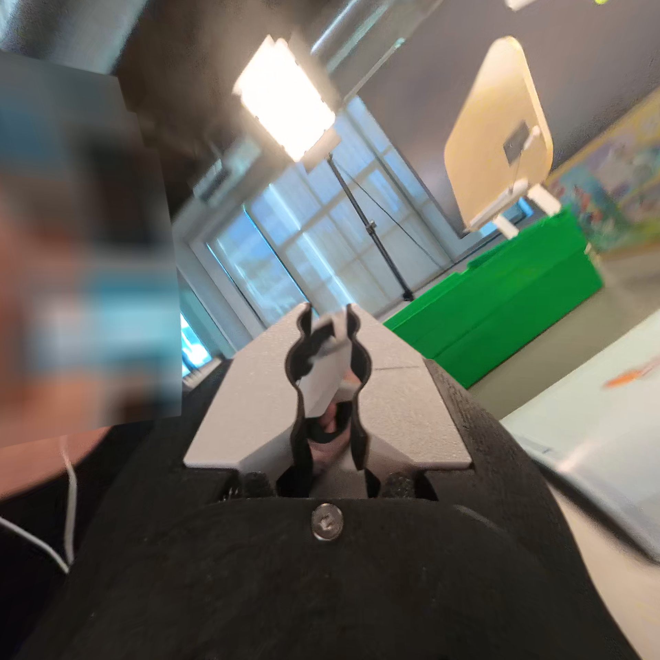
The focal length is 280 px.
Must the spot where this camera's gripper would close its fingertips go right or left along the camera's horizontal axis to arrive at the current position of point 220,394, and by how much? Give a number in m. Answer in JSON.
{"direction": "left", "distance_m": 0.032}

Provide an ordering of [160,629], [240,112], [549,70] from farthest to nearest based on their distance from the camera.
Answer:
[549,70]
[240,112]
[160,629]

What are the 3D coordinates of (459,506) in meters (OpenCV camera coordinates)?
(0.026, 0.036, 0.056)

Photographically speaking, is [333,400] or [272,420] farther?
[333,400]

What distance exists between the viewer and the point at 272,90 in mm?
948

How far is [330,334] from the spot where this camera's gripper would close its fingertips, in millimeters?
29

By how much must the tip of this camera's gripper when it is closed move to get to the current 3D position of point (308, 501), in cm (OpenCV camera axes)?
(-0.4, 4.6, -10.0)

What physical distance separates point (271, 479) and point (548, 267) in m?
0.374

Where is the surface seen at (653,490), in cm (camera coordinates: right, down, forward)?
(12.9, 6.4, 11.0)

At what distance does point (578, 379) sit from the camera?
0.650ft

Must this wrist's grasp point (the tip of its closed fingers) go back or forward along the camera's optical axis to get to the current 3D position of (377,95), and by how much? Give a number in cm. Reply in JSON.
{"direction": "forward", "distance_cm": 130.9}

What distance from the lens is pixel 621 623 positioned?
0.303ft

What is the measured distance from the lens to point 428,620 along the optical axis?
0.130ft

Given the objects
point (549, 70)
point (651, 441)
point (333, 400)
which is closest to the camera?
point (651, 441)

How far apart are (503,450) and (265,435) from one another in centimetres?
5.8

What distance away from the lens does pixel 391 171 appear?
112.52 inches

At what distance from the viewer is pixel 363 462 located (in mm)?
77

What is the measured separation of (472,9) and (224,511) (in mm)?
2052

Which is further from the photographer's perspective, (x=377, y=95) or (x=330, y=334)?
(x=377, y=95)

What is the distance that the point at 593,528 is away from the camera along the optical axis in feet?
0.396

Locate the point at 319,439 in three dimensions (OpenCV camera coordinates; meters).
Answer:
(-0.008, 0.089, 0.225)

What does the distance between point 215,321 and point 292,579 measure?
363.6 cm

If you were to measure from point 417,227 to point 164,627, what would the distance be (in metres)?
3.191

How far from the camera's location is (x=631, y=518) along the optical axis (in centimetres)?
10.8

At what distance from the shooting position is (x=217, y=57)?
2.204 meters

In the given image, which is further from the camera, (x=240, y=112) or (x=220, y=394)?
(x=240, y=112)

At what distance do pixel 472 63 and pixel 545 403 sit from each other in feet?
5.918
